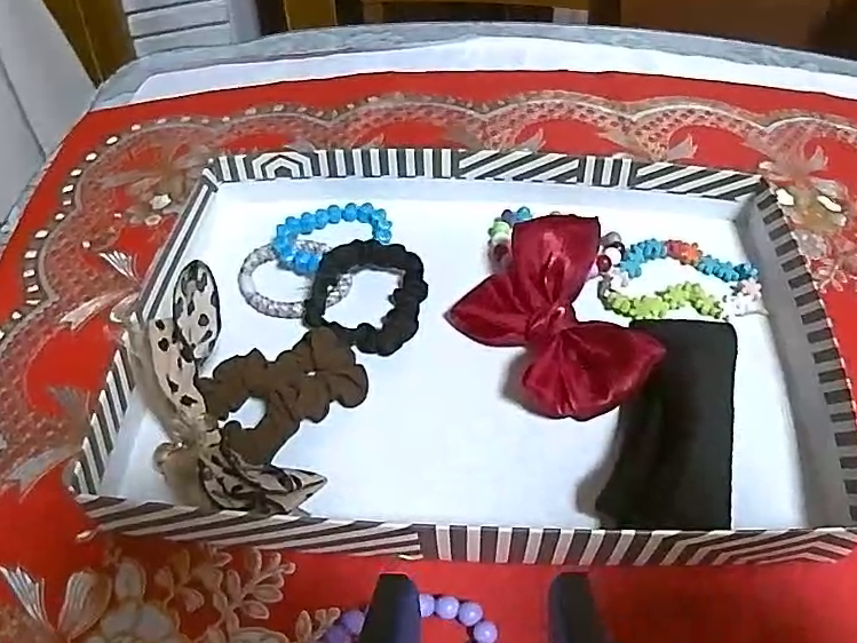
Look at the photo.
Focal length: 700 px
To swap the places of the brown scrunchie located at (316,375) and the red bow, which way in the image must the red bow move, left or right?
left
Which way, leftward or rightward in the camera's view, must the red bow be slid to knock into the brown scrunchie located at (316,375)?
leftward
